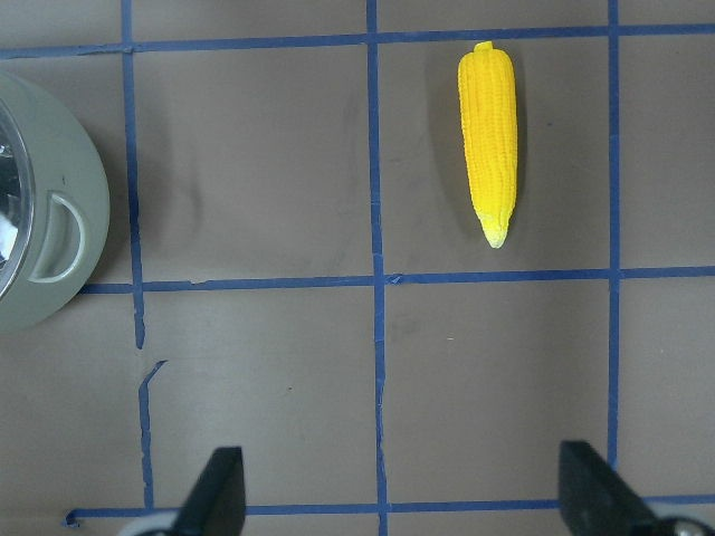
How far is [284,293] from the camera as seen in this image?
52.7 centimetres

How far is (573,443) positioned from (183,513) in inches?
3.99

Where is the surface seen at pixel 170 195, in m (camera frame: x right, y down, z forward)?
(-0.189, -0.074, 0.521)

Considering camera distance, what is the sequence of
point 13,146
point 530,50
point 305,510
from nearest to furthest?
point 13,146
point 530,50
point 305,510

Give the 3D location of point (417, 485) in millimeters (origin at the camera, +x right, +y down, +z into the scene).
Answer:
(61, 224, 539)

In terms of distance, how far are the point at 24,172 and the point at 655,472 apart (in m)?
0.644

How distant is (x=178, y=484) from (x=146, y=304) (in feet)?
0.627

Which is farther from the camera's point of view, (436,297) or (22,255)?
(436,297)

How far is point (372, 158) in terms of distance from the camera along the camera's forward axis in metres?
0.517

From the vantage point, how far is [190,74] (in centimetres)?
51.2

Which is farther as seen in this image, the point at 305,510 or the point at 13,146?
the point at 305,510

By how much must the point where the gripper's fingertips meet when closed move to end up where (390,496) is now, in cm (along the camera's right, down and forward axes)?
(2.1, 17.9, 38.0)

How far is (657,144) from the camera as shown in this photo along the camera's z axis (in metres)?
0.514

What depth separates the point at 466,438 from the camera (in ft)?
1.759

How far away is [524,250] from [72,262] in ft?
1.371

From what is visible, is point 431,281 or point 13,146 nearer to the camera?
point 13,146

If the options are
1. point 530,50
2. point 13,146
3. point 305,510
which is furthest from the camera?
point 305,510

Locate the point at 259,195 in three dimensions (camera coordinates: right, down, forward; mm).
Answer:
(-99, -74, 520)

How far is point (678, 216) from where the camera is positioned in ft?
1.701

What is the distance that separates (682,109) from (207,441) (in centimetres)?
58.4

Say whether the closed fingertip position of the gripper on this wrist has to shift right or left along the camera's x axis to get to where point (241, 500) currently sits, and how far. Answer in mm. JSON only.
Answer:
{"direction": "left", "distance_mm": 45}

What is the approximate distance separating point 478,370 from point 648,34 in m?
0.372

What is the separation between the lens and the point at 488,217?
48.8 cm

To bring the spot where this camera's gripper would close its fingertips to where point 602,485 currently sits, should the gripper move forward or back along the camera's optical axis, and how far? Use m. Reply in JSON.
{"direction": "back", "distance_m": 0.041}

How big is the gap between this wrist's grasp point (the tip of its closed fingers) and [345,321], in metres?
0.369

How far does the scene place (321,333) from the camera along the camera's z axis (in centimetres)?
53.0

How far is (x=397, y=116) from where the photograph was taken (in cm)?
51.4
